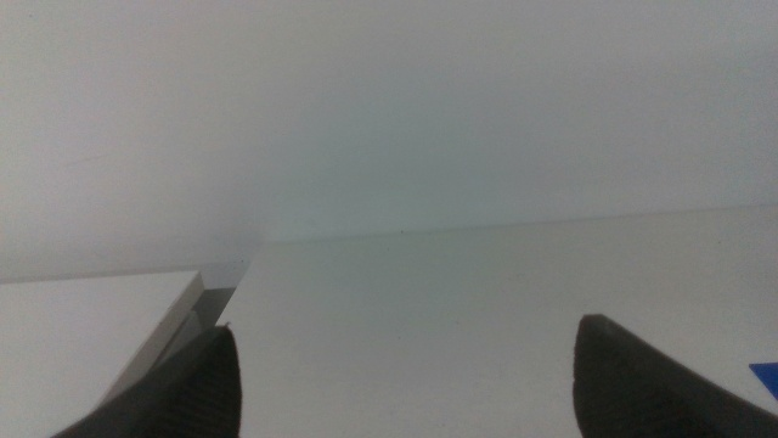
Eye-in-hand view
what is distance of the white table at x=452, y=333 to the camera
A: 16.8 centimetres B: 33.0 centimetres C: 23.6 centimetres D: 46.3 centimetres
D
